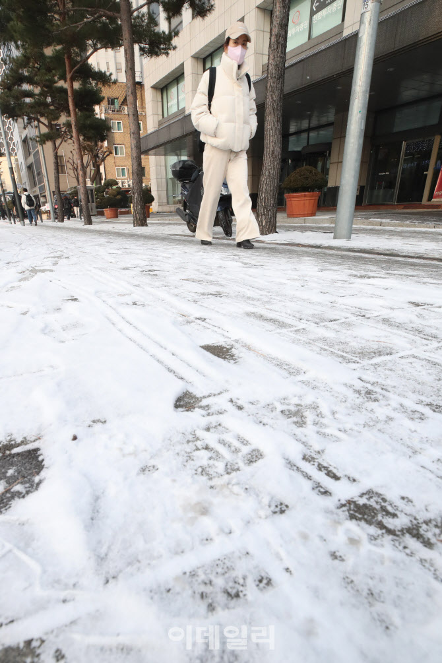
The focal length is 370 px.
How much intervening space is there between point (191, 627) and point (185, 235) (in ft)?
21.8

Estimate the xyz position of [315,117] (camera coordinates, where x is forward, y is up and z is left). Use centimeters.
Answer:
(1319, 771, -339)

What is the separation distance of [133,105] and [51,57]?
28.7 ft

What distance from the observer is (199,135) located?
169 inches

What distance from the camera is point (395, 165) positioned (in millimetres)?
12438

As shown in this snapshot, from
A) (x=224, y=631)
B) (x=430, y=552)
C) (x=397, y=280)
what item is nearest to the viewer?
(x=224, y=631)

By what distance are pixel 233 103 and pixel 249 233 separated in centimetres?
137

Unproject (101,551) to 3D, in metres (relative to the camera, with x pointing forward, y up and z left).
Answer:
(0.59, -0.36, 0.19)

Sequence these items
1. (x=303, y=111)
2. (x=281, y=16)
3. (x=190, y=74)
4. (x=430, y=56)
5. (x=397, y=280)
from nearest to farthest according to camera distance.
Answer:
(x=397, y=280) → (x=281, y=16) → (x=430, y=56) → (x=303, y=111) → (x=190, y=74)

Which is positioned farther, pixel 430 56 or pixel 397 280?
pixel 430 56

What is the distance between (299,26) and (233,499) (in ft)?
49.2

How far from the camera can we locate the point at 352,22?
976 cm

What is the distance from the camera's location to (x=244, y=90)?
3.96 meters

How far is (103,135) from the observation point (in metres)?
21.6

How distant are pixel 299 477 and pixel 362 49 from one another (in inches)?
222

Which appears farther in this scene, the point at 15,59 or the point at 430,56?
the point at 15,59

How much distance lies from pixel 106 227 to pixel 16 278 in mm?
9176

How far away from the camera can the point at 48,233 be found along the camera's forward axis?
9.89m

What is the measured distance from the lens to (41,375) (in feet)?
3.88

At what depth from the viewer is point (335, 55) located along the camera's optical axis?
339 inches

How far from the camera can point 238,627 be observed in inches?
19.5

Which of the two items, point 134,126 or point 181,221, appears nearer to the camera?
point 134,126

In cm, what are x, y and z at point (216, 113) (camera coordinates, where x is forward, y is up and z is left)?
(399, 238, 5)
